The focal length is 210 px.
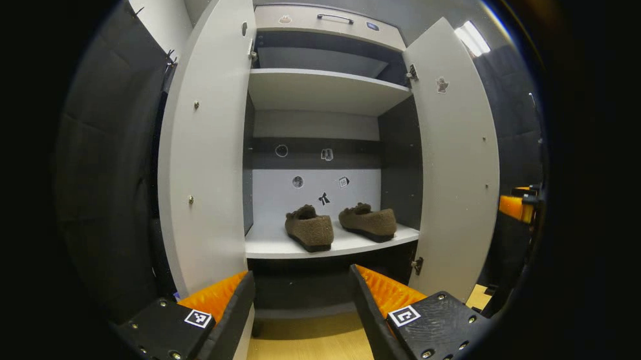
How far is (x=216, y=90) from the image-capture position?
22.5cm

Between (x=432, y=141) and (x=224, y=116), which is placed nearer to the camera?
(x=224, y=116)

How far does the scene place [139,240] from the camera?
0.830 meters

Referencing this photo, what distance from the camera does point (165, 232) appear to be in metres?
0.136

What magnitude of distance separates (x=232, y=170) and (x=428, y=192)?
0.475 metres

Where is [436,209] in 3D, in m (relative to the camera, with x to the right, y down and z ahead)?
(0.299, 0.088, 0.461)

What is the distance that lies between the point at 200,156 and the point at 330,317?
527 mm

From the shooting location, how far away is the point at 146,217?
35.00 inches

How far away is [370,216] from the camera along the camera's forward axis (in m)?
0.468

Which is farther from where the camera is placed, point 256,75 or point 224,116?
point 256,75

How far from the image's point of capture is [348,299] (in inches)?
19.62

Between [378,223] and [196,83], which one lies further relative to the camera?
[378,223]

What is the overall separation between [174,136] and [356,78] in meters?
0.455

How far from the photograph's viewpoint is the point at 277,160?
0.643 meters

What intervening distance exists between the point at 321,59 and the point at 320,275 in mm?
816

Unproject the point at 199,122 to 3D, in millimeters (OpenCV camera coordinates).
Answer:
(-131, -71, 189)

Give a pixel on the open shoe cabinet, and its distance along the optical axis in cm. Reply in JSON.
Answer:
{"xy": [326, 21], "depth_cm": 41.5}

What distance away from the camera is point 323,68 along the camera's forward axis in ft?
1.986
